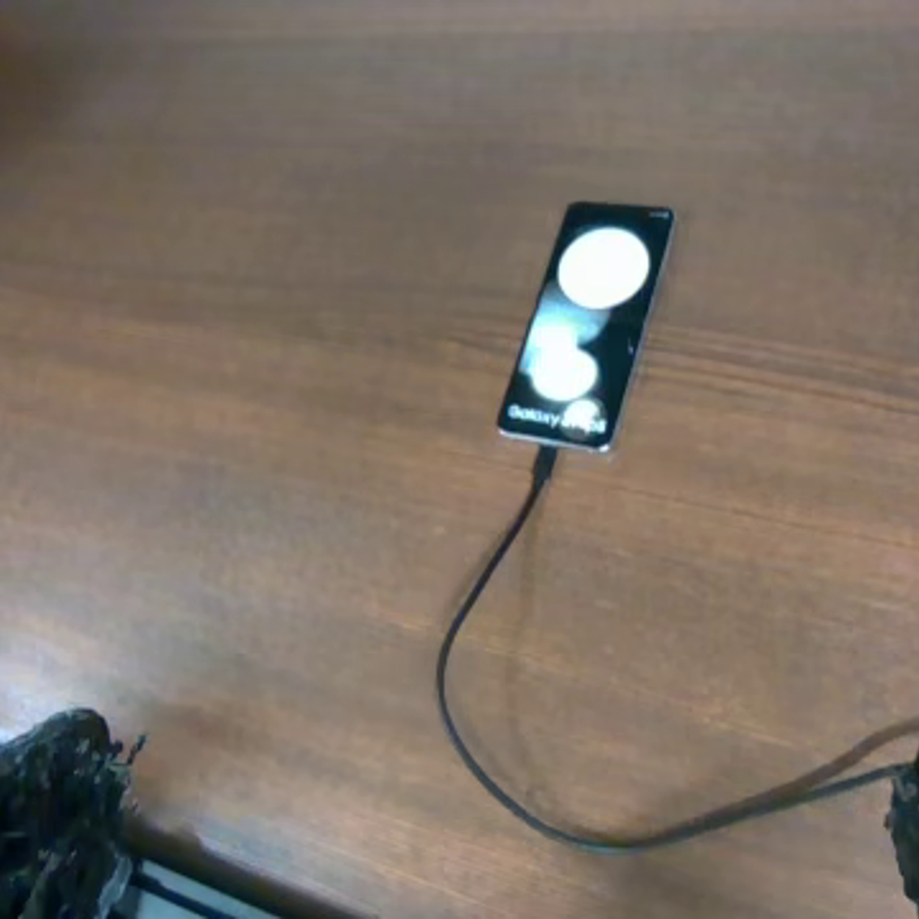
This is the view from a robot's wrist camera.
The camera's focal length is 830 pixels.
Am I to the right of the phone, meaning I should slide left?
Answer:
No
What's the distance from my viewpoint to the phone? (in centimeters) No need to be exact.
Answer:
50 cm
